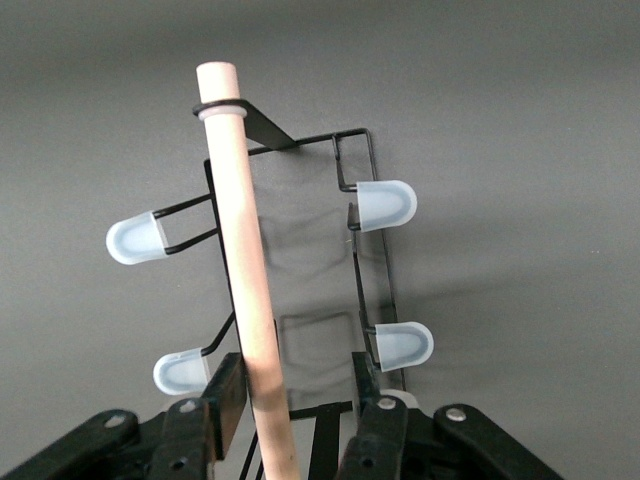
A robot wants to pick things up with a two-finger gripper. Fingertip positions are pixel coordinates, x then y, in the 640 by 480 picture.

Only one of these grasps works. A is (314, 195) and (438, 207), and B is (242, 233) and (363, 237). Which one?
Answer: A

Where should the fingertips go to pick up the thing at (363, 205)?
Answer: [[357, 251], [392, 157]]

